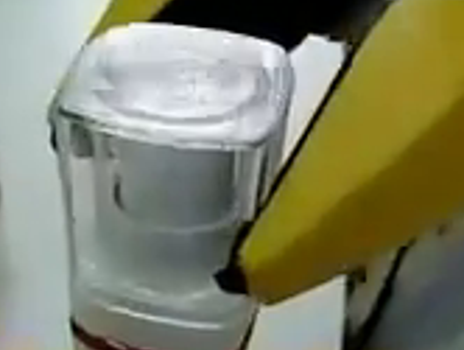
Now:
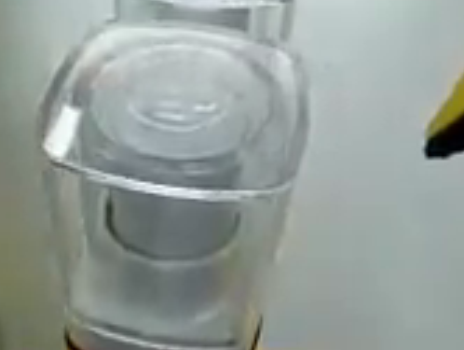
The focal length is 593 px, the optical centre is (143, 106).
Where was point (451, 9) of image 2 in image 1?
hidden
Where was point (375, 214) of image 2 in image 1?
hidden
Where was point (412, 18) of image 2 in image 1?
hidden
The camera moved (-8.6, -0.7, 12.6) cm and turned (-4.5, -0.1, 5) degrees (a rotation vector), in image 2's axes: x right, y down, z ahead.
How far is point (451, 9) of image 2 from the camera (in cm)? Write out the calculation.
Same point in image 1: hidden, so can't triangulate
Depth ≈ 32.1 cm
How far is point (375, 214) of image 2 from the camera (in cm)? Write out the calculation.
Same point in image 1: hidden, so can't triangulate
Depth ≈ 20.4 cm
